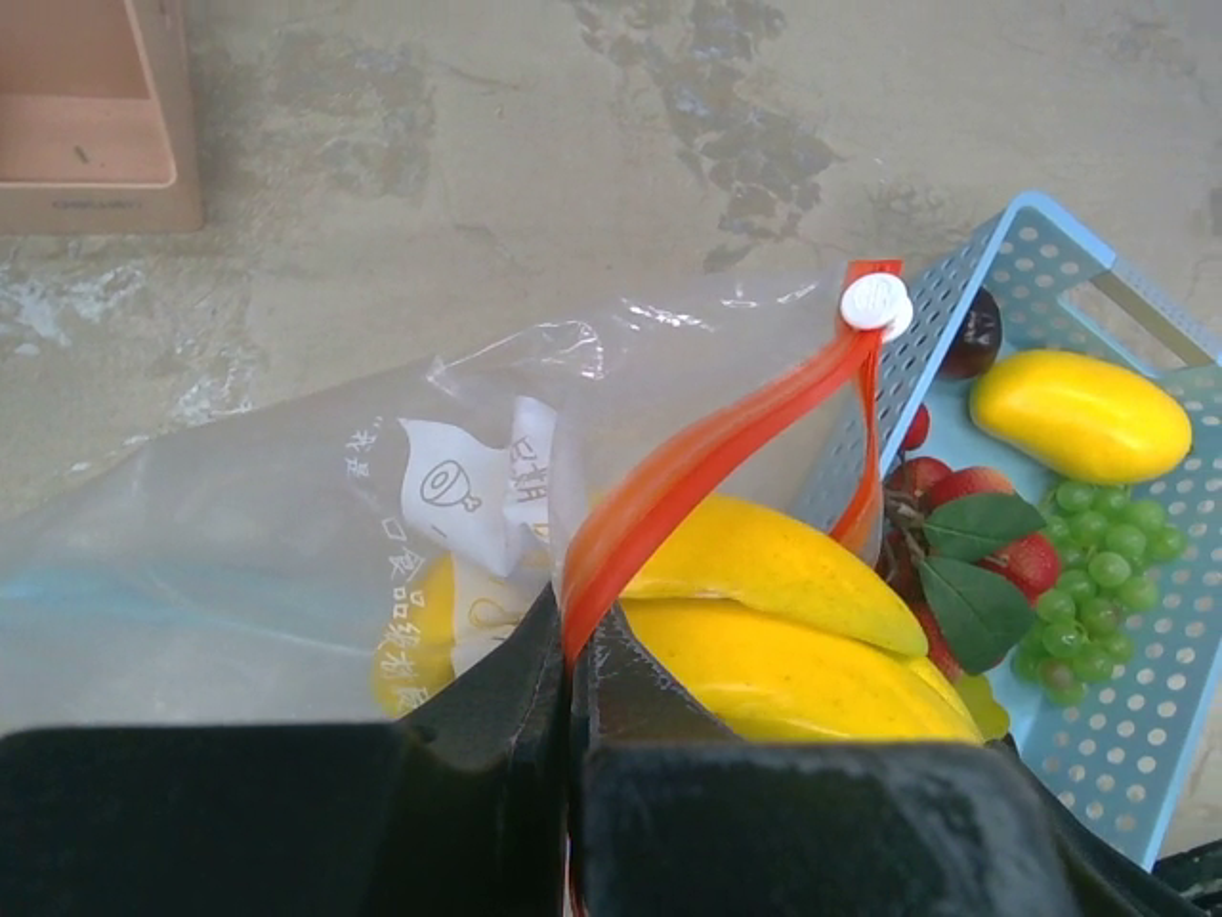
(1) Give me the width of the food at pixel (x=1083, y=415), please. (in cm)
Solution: Best guess: 6.2 centimeters.
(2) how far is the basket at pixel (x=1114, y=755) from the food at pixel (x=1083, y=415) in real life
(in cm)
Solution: ~17.3 centimeters
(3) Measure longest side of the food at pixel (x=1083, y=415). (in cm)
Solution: I'd put the food at pixel (x=1083, y=415) at 10.7 centimeters.
